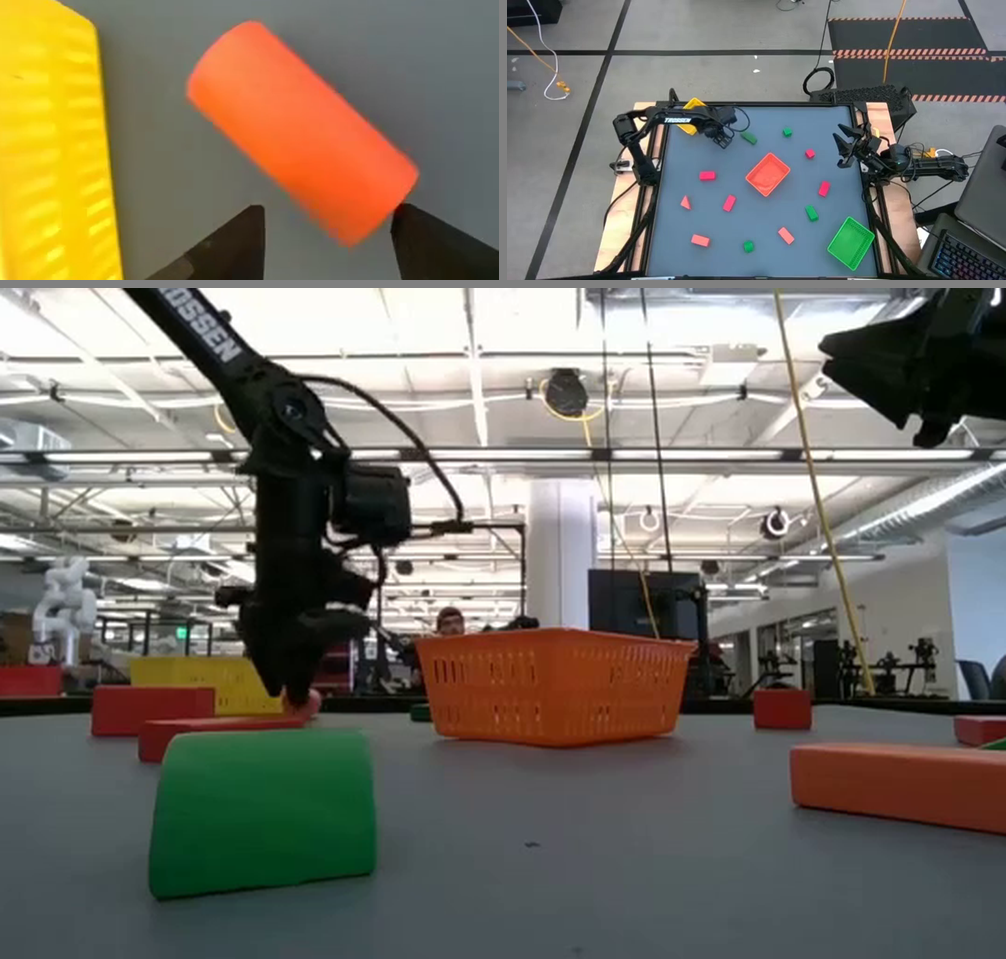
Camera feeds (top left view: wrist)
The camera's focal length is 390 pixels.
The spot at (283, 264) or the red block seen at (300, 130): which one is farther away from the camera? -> The spot at (283, 264) is further away.
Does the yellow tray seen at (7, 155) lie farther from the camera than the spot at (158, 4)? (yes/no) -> no
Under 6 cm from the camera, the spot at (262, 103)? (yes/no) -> no
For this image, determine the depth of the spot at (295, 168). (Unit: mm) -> The camera is 97 mm from the spot at (295, 168).
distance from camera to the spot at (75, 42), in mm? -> Around 139 mm.
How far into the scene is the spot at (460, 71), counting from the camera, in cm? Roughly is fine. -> It's roughly 11 cm from the lens.
